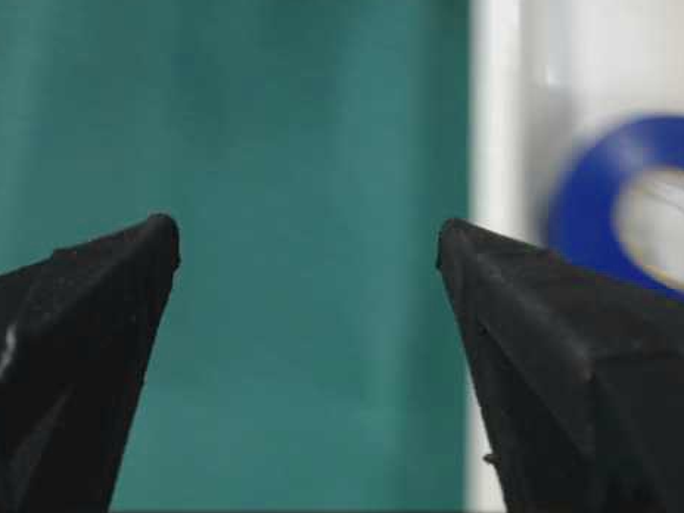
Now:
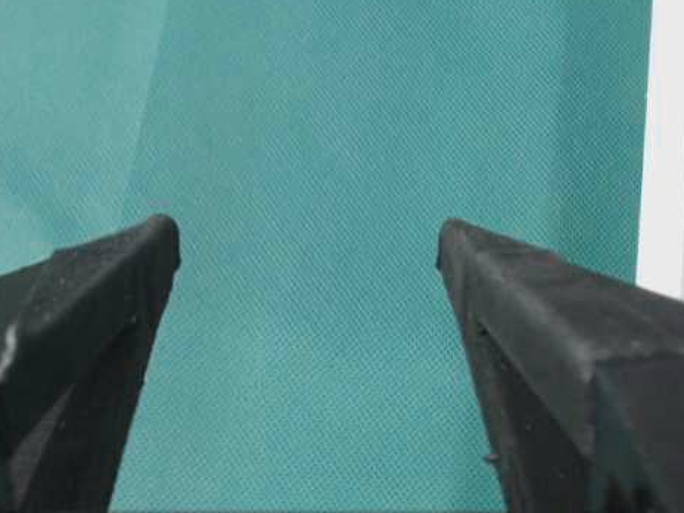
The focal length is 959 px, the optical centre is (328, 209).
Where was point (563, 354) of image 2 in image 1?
on the gripper
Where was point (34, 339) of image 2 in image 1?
on the gripper
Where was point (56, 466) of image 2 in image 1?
on the gripper
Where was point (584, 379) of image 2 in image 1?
on the gripper
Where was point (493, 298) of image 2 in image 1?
on the gripper
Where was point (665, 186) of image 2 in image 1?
hidden
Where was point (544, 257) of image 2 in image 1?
on the gripper
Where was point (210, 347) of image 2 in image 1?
hidden
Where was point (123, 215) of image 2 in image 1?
out of view
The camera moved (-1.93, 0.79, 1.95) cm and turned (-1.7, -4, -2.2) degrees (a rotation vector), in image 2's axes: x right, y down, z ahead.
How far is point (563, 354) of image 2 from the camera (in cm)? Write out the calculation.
Same point in image 1: it moves with the camera, so can't triangulate
Estimated depth ≈ 9.9 cm
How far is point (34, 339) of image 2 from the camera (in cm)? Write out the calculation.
Same point in image 1: it moves with the camera, so can't triangulate
Estimated depth ≈ 9.6 cm
